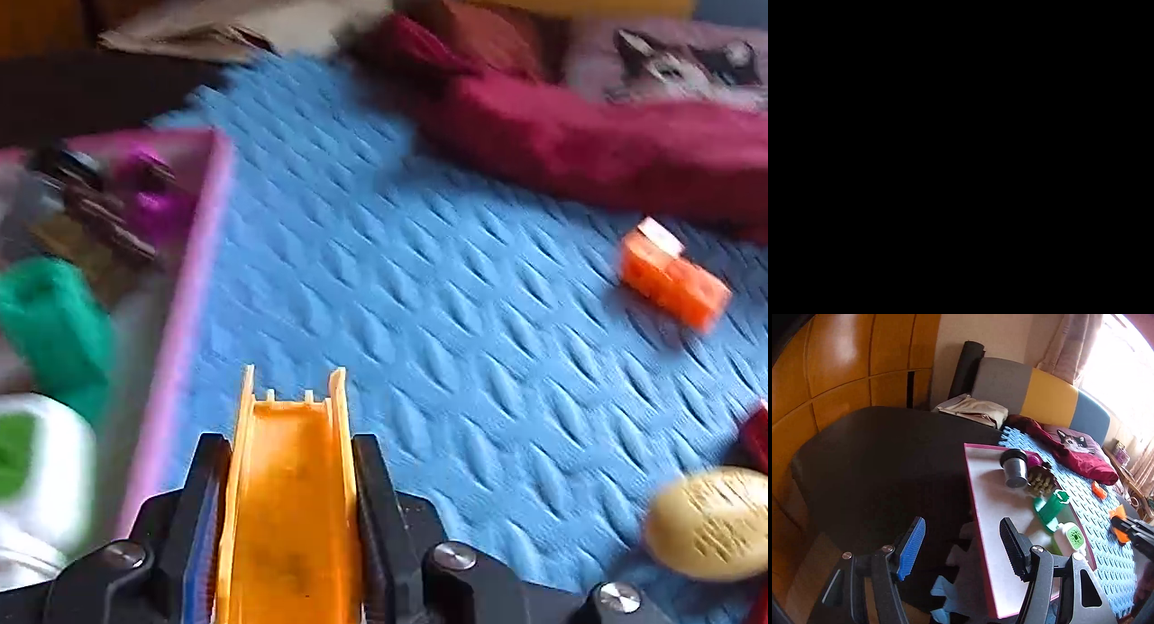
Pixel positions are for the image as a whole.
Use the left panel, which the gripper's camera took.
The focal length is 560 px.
[request] Give me the difference in range between the dark red cloth at column 642, row 152 and the cream oval case at column 720, row 521, the first being farther.
[reply] About 15.2 centimetres.
[request] Say whether the cat cushion at column 687, row 62 is located less than 90 centimetres from the camera that shot this. Answer yes or no.
[reply] Yes.
[request] is the spot at column 545, row 397 behind the spot at column 358, row 238 depth-wise
Answer yes or no.
[reply] No.
[request] Given 31 centimetres, is the spot at column 151, row 451 nearer the camera than that? Answer yes or no.
[reply] Yes.
